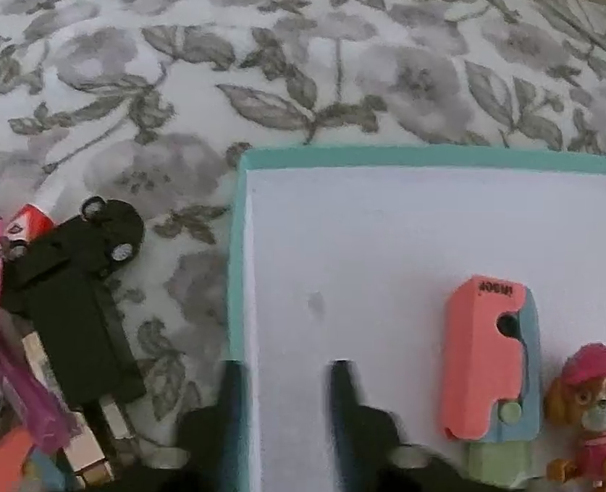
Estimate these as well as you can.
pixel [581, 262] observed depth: 8.3 in
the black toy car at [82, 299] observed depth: 6.1 in
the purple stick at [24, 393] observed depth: 5.7 in
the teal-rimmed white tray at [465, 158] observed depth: 8.1 in
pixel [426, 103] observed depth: 9.9 in
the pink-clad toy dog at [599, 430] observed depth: 5.7 in
